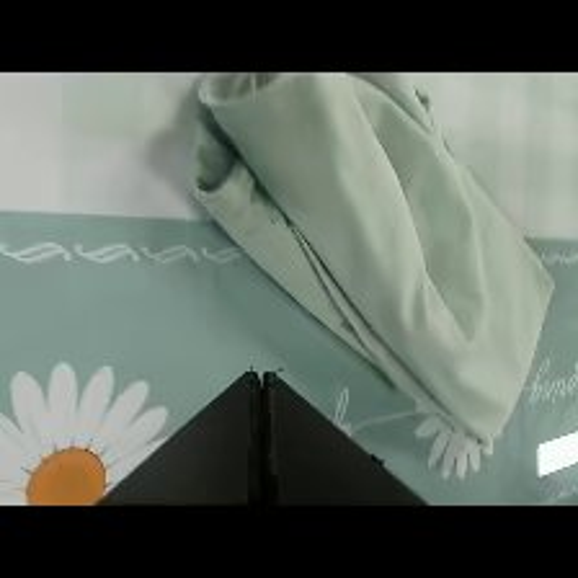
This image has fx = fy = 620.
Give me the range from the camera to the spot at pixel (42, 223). About 28.7 centimetres.
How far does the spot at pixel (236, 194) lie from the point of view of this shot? Roughly 34.6 centimetres from the viewpoint.
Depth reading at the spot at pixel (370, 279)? 35.2 centimetres.
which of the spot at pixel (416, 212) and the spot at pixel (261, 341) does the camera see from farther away The spot at pixel (416, 212) is the more distant one.
